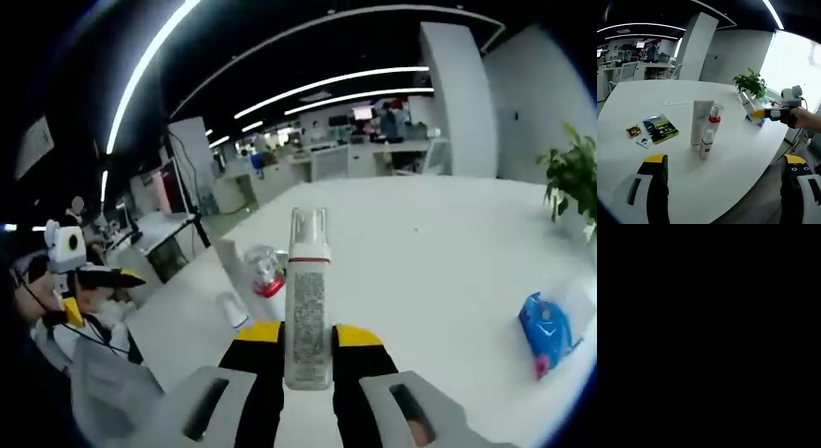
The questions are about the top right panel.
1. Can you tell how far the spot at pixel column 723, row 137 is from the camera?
Roughly 425 millimetres from the viewpoint.
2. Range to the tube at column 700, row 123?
Approximately 276 millimetres.
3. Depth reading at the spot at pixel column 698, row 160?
Approximately 296 millimetres.
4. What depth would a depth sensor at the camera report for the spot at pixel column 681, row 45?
2614 millimetres, roughly.
